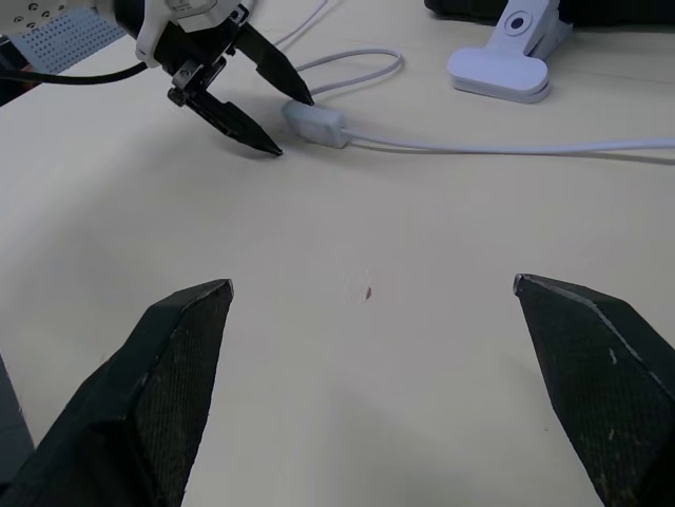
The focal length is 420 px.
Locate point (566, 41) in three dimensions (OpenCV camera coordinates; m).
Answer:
(0.176, -0.158, 0.308)

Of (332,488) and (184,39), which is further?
(184,39)

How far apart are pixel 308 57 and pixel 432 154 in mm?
208

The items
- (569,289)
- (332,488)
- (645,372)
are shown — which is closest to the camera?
(645,372)

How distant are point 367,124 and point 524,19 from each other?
125 mm

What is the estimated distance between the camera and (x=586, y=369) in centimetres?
7.3

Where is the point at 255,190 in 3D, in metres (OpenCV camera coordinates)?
(-0.056, -0.046, 0.304)

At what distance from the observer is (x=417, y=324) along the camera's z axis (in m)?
0.195

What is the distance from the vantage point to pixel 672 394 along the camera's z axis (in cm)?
5.6

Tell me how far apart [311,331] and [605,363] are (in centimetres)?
15.4

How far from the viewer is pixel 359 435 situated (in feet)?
0.547

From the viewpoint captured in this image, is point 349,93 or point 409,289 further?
point 349,93

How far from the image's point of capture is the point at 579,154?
235mm

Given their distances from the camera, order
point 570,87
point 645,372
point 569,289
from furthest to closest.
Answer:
point 570,87 > point 569,289 > point 645,372

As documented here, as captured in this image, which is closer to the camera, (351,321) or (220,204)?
(351,321)

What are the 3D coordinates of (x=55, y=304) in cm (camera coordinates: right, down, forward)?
(-19.2, 3.6, 28.6)

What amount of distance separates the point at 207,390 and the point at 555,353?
0.233 feet

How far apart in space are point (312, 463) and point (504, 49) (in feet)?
0.940

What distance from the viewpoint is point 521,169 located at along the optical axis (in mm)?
240

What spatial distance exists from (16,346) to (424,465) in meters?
0.270

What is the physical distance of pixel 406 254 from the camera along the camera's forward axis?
225mm

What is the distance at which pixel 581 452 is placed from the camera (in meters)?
0.074

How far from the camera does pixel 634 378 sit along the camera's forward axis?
0.062 m
